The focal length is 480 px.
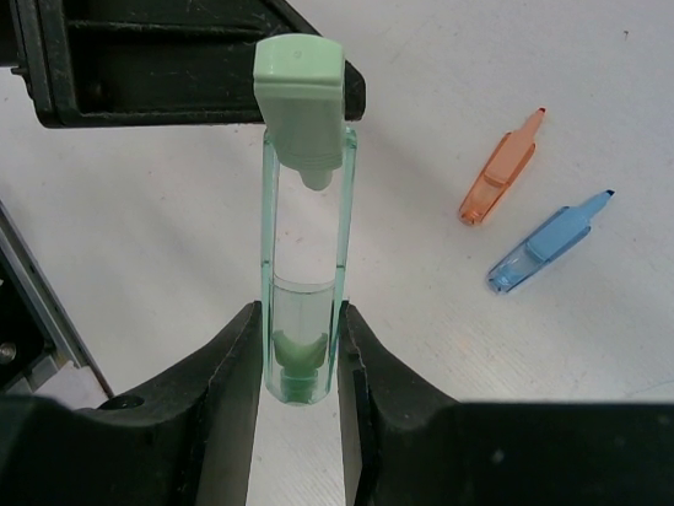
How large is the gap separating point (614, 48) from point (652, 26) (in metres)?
0.036

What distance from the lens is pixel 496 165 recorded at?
38.6 centimetres

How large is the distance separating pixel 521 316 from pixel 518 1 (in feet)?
0.960

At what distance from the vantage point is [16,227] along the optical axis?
18.54 inches

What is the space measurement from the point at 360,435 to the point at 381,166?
1.183 ft

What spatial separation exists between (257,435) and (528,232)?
26.1 cm

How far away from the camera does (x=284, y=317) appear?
0.451 ft

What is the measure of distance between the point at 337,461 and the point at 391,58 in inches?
13.89

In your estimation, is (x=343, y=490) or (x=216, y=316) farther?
(x=216, y=316)

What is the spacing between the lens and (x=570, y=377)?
13.28 inches

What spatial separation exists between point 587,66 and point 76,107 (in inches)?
16.64

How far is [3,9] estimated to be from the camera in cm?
14.4

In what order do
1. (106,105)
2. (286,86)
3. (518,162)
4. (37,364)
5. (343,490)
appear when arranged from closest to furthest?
(286,86), (106,105), (343,490), (518,162), (37,364)

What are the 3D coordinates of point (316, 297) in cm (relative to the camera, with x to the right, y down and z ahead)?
(-0.6, 1.3, 13.7)

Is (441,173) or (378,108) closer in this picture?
(441,173)

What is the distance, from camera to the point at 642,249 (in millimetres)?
357

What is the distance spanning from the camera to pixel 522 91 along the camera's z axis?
16.38 inches

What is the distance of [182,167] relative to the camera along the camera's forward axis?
17.92 inches

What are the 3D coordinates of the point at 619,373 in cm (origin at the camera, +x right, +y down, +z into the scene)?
(19.4, 8.3, 33.3)

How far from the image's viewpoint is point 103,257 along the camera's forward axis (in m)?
0.438

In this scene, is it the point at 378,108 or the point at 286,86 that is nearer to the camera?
the point at 286,86

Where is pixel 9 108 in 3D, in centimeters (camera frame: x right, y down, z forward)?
(-36.7, -16.2, 52.5)

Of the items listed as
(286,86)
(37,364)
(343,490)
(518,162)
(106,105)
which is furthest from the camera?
(37,364)
